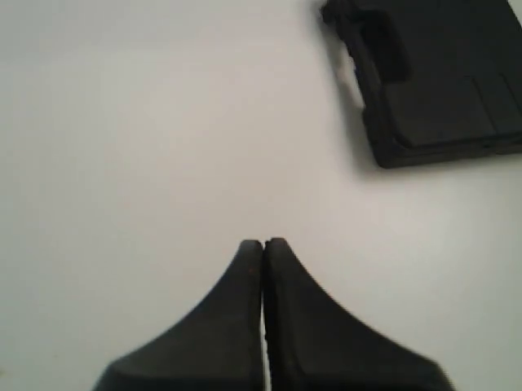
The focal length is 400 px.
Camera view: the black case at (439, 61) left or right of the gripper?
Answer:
right
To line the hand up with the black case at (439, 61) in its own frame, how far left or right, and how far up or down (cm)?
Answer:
right 19.8, up 3.5
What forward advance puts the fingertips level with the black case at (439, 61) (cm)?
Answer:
36.6
